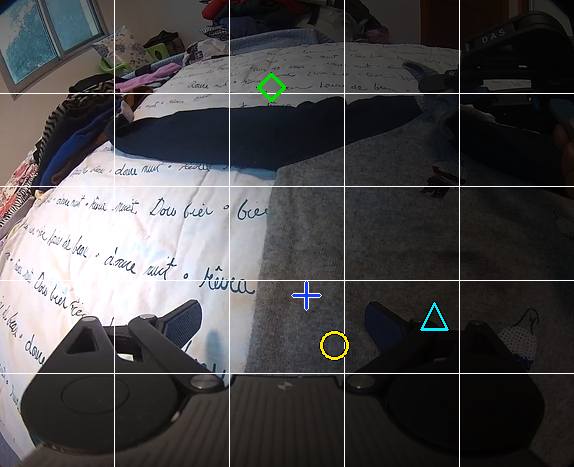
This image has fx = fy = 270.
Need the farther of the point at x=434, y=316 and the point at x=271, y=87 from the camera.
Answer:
The point at x=271, y=87
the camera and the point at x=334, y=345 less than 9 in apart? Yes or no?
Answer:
Yes
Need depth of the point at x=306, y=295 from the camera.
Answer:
6.5 in
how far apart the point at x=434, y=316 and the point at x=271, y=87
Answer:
16.0 in
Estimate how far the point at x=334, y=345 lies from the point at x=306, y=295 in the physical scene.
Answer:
1.5 in
